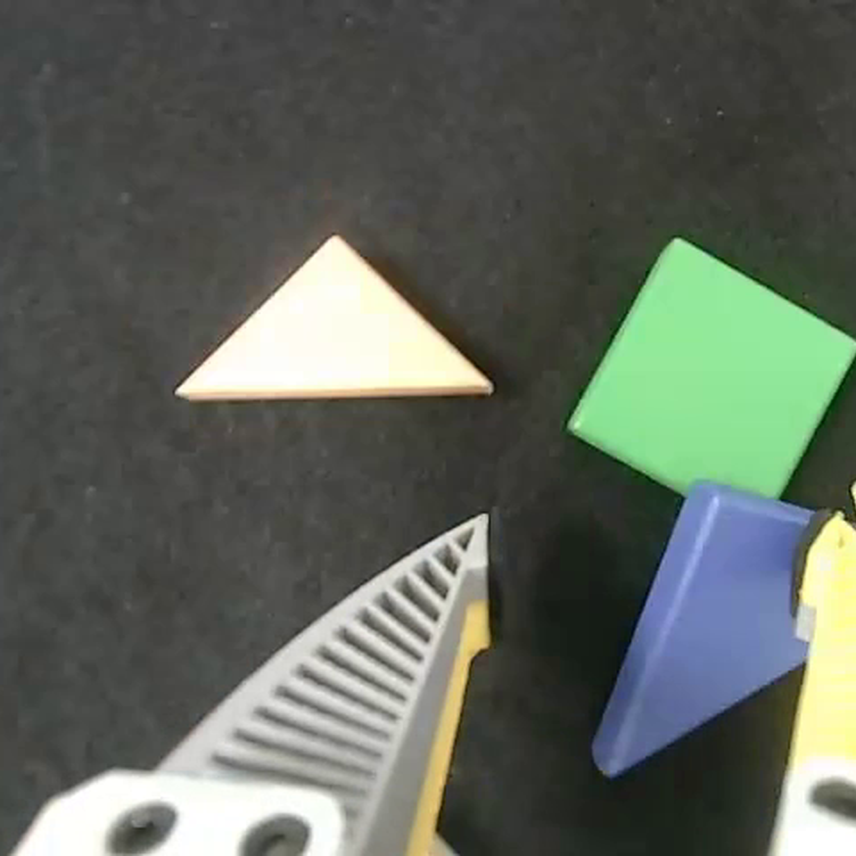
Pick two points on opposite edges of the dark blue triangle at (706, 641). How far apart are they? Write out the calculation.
Actual size ~ 2.4 cm
Opposite edges: (641, 617), (788, 672)
Apparent size = sqrt((788 - 641)**2 + (672 - 617)**2) = 157 px
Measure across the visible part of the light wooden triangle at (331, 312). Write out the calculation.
Actual size ~ 2.5 cm
Opposite edges: (330, 238), (334, 396)
Apparent size = sqrt((334 - 330)**2 + (396 - 238)**2) = 158 px
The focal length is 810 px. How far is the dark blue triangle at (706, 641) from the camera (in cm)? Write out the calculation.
Distance from the camera = focal length * actual size / apparent size = 810 * 2.4 / 157 = 12.4 cm
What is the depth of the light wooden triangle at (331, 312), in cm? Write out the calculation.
Distance from the camera = focal length * actual size / apparent size = 810 * 2.5 / 158 = 12.8 cm
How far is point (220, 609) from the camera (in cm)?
12.7
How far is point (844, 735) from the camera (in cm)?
8.4
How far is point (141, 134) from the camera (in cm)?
13.3
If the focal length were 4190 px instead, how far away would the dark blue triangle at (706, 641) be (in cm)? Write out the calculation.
Distance from the camera = focal length * actual size / apparent size = 4190 * 2.4 / 157 = 64.1 cm
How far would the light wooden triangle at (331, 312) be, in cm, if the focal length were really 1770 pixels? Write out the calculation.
Distance from the camera = focal length * actual size / apparent size = 1770 * 2.5 / 158 = 28.0 cm
